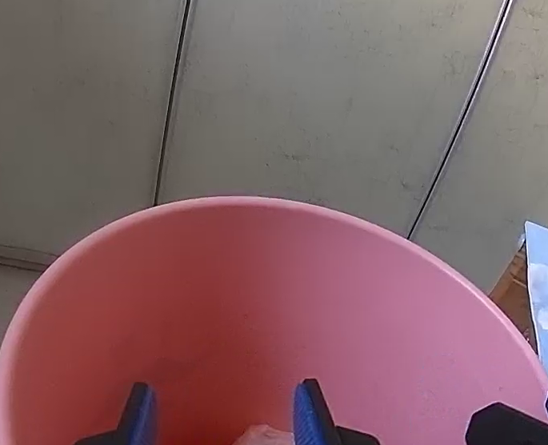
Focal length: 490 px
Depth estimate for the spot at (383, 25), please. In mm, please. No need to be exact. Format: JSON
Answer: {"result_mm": 579}
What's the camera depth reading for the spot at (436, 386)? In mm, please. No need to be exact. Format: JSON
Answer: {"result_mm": 239}
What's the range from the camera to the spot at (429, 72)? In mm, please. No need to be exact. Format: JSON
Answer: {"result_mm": 616}
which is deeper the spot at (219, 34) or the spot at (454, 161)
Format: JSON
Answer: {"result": "spot at (454, 161)"}
